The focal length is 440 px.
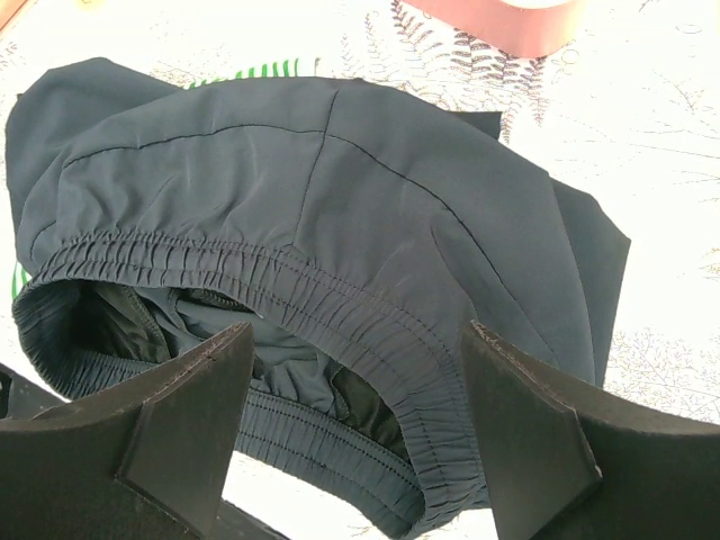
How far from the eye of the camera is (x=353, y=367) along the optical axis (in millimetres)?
201

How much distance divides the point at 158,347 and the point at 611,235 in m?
0.29

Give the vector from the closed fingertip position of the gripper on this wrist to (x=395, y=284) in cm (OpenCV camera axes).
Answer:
(1.8, -1.5, 6.5)

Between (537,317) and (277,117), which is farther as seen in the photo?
(277,117)

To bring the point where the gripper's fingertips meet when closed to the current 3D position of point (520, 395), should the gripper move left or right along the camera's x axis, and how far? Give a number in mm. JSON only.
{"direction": "right", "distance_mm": 36}

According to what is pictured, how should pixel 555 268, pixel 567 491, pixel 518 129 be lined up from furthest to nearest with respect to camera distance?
pixel 518 129
pixel 555 268
pixel 567 491

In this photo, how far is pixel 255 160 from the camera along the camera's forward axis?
0.23 meters

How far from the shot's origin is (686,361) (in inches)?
9.15

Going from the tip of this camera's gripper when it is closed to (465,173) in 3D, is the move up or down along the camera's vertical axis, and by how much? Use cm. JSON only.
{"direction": "up", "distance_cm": 6.8}

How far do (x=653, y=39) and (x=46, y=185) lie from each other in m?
0.36

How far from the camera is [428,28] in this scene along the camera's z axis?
0.860ft

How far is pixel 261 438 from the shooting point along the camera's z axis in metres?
0.28

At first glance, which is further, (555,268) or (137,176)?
(137,176)

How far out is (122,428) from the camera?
2.71 inches

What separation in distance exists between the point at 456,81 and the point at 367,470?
24.0 centimetres

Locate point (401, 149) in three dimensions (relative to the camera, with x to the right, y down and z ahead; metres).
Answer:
(0.021, -0.064, 0.224)

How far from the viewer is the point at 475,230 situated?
21.0cm

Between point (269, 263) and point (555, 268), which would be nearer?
point (555, 268)

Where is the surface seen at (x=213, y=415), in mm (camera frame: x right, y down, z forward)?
(-37, 35, 110)

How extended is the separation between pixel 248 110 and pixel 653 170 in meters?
0.22

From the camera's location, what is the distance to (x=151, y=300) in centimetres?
29.2

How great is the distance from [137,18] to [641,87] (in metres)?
0.34

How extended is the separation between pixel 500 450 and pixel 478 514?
7.97 inches

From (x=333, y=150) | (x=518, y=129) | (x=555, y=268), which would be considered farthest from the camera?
(x=518, y=129)

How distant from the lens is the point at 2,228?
1.304 ft

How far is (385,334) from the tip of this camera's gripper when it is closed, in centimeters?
5.8

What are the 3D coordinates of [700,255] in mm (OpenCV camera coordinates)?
(176, -10, 227)
